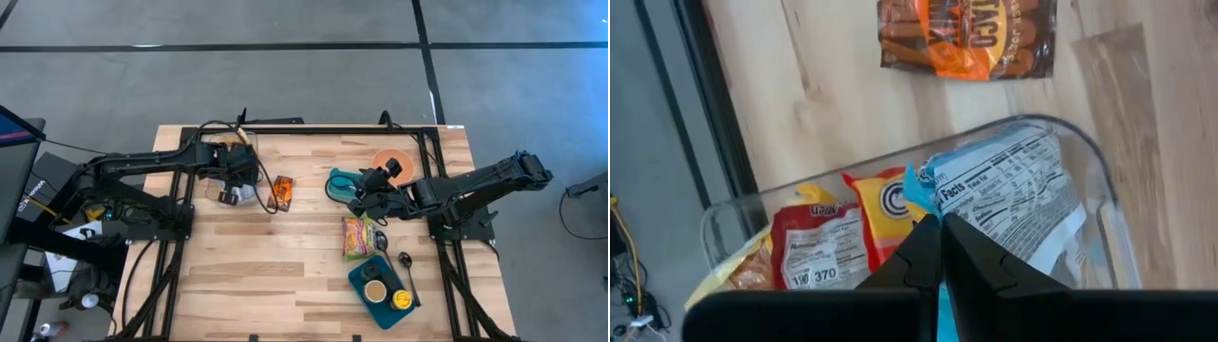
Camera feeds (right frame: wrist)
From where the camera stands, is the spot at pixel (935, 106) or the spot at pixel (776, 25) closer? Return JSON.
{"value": "spot at pixel (935, 106)"}

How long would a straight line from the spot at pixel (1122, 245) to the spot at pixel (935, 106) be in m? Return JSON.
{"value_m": 0.172}

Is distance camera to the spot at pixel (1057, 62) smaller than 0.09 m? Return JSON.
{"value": false}

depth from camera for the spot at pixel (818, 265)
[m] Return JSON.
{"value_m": 0.184}

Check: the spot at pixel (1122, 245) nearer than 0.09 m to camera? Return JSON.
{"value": false}

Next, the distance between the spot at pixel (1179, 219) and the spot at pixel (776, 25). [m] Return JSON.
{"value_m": 0.359}

